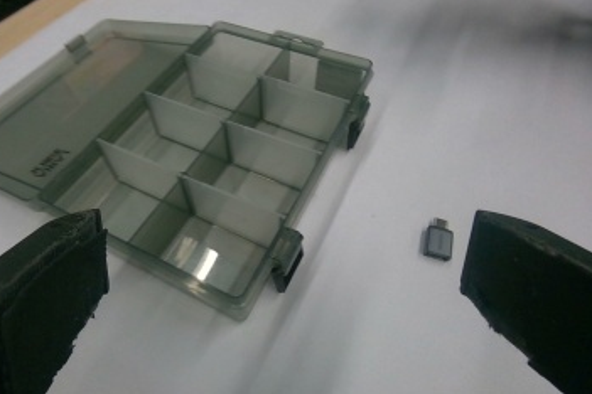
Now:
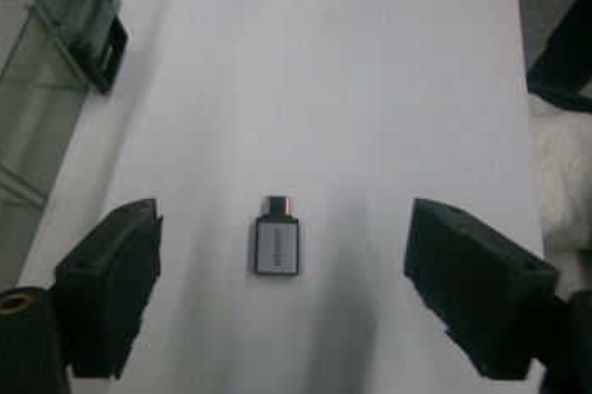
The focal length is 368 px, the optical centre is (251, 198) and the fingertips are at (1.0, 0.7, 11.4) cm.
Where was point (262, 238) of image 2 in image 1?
[432, 236]
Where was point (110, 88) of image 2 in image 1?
[354, 147]
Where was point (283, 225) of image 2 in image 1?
[444, 232]
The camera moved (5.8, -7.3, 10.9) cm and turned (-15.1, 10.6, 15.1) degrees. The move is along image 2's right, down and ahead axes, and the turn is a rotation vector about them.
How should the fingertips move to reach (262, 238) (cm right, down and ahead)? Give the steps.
Same point in image 1: (432, 236)
Lens distortion: small
With the camera's turn undone = (432, 236) rotated by (15.1, -10.6, -15.1) degrees = (348, 102)
Shift in y = 102 - 238 = -136 px
Pixels from centre = 102 - 198 = -96 px
Depth = (focal length * move down - pixels from centre * move ahead) / shift = (368 * (-7.3) - (-96) * 10.9) / (-136) = (-2686.4 - (-1046.4)) / (-136) = -1640 / (-136) = 12.1 cm
Right of the camera = (x - centre x) * depth / focal length = (262 - 251) * 12.1 / 368 = 0.4 cm
Down from the camera = (y - centre y) * depth / focal length = (238 - 198) * 12.1 / 368 = 1.3 cm
Offset = (right, down, depth) - fingertips = (0.4, 1.3, 12.1) - (1.0, 0.7, 11.4) = (-0.6, 0.6, 0.7) cm
If I closed now, would that point be between the fingertips? maybe
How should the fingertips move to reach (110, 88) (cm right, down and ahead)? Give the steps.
Same point in image 1: (354, 147)
Lens distortion: small
With the camera's turn undone = (354, 147) rotated by (15.1, -10.6, -15.1) degrees = (259, 28)
Shift in x = 259 - 110 = 149 px
Pixels from centre = 259 - 251 = 8 px
Depth = (focal length * move right - pixels from centre * move ahead) / shift = (368 * 5.8 - 8 * 10.9) / 149 = (2134.4 - 87.2) / 149 = 2047.2 / 149 = 13.7 cm
Right of the camera = (x - centre x) * depth / focal length = (110 - 251) * 13.7 / 368 = -5.2 cm
Down from the camera = (y - centre y) * depth / focal length = (88 - 198) * 13.7 / 368 = -4.1 cm
Offset = (right, down, depth) - fingertips = (-5.2, -4.1, 13.7) - (1.0, 0.7, 11.4) = (-6.2, -4.8, 2.3) cm
If I closed now, would that point be between the fingertips? no
